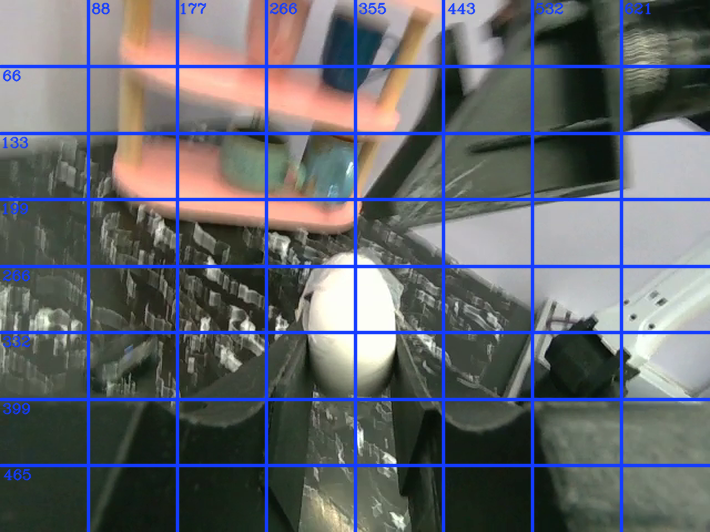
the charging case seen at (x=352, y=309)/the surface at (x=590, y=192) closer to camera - The charging case seen at (x=352, y=309).
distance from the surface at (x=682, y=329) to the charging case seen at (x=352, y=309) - 83 cm.
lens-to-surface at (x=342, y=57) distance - 64 cm.
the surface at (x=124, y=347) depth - 40 cm.
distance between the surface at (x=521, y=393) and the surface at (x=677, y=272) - 23 cm.
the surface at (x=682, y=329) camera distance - 72 cm.
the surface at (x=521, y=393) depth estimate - 56 cm.
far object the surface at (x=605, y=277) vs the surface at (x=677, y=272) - The surface at (x=605, y=277).
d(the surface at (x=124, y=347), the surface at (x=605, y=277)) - 74 cm.
